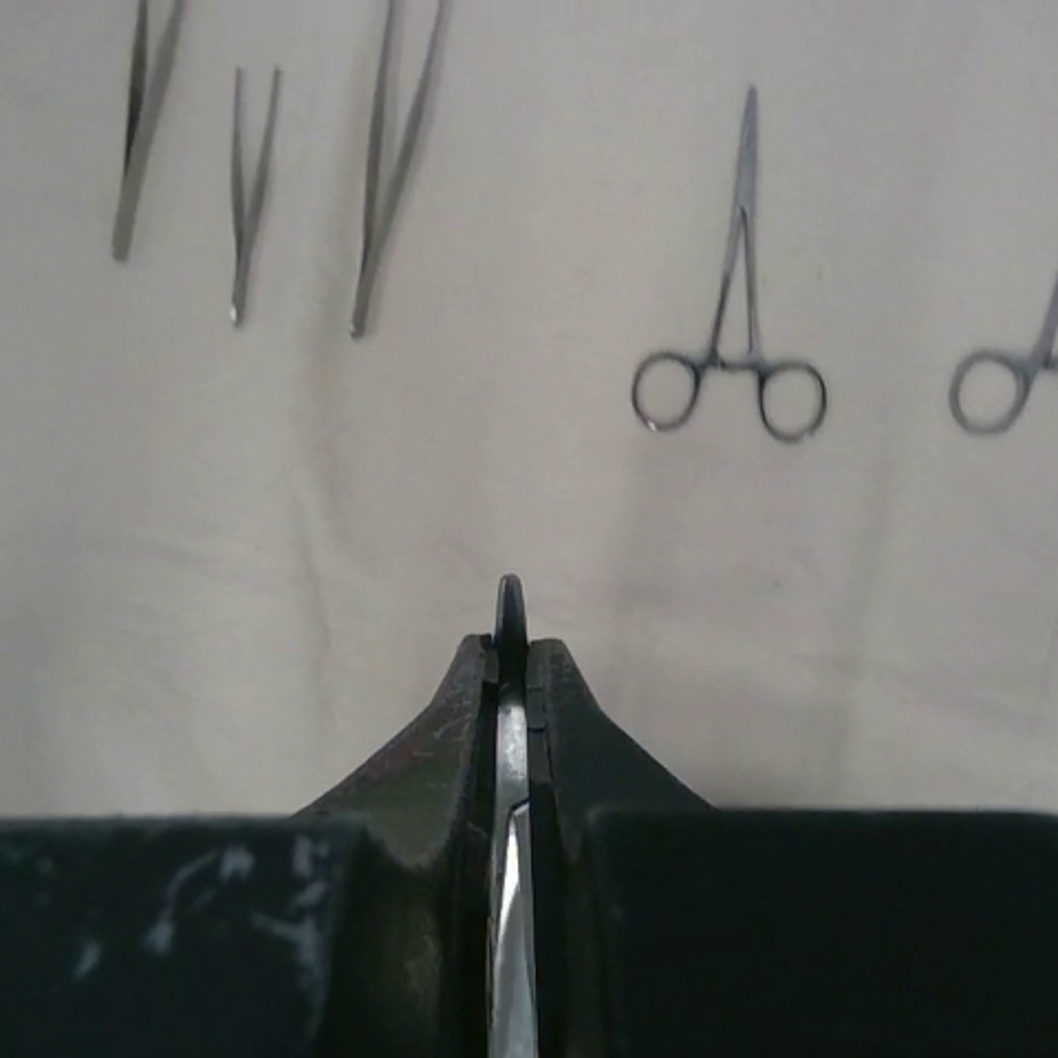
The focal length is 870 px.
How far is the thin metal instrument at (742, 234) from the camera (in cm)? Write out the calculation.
True size ≈ 10.2 cm
Opposite edges: (731, 371), (755, 89)
Size in pixels = √((755 − 731)² + (371 − 89)²) = 283 px
Depth = focal length × true size ÷ size in pixels = 870 × 10.2 ÷ 283 = 31.4 cm
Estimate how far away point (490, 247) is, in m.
0.323
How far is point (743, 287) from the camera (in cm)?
30.9
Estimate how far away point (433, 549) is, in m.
0.324
